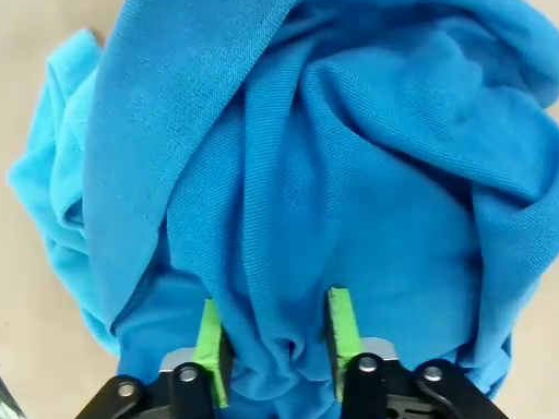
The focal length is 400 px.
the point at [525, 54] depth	12.9 centimetres
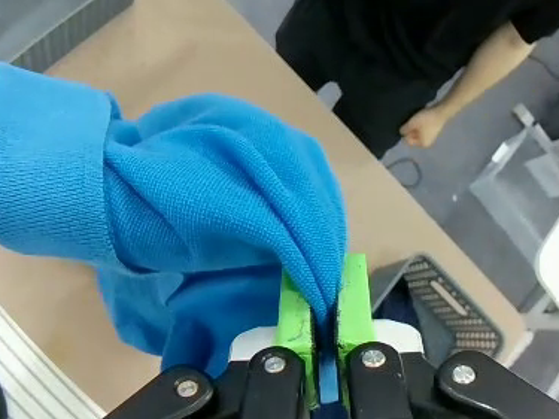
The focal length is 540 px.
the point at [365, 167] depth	90.7 centimetres
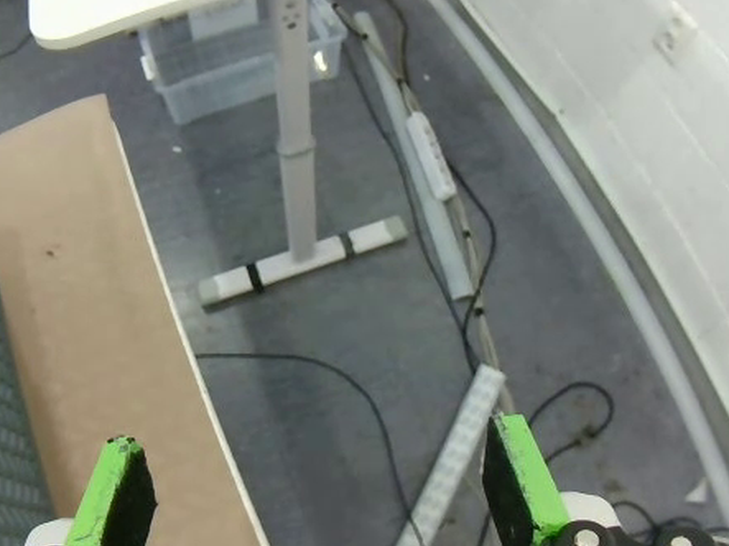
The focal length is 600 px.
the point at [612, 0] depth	114.6 centimetres
